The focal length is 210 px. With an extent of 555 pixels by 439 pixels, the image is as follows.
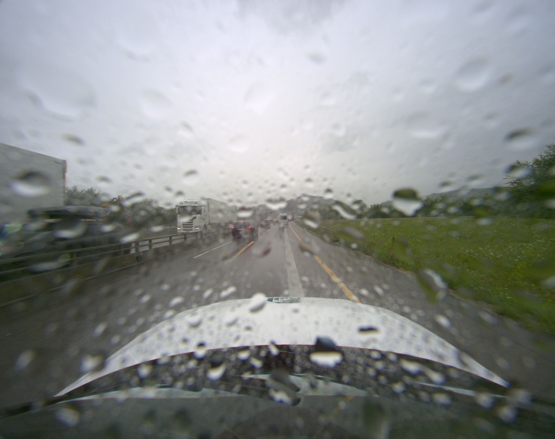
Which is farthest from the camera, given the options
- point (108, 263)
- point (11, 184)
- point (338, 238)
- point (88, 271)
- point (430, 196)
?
point (430, 196)

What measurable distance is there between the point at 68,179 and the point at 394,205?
219 ft

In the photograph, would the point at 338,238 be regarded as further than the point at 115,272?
Yes

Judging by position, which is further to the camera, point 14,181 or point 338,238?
point 338,238

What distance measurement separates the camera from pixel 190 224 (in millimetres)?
22508

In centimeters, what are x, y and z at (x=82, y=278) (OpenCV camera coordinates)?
(-508, 153, 530)

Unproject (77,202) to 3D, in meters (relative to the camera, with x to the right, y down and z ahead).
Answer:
(-8.78, -0.65, 8.94)

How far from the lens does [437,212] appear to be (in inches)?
1938

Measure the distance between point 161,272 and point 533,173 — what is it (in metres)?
40.8

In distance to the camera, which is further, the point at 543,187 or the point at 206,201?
the point at 543,187

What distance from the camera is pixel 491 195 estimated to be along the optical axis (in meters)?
44.5

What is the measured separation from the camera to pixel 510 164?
1134 inches

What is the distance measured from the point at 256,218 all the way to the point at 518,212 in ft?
120

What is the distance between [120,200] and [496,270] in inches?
1718

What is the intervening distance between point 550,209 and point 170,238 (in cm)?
4107

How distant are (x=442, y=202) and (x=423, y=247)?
49426mm

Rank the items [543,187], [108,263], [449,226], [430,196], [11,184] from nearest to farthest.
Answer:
[108,263] → [11,184] → [449,226] → [543,187] → [430,196]

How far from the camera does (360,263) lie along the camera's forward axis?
698 centimetres

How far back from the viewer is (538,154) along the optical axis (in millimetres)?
27024

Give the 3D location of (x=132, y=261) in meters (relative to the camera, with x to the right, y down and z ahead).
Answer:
(-5.18, 1.48, 7.21)

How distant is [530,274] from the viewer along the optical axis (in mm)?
5743

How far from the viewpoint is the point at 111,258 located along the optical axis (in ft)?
20.6

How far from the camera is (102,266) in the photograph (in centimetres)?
595
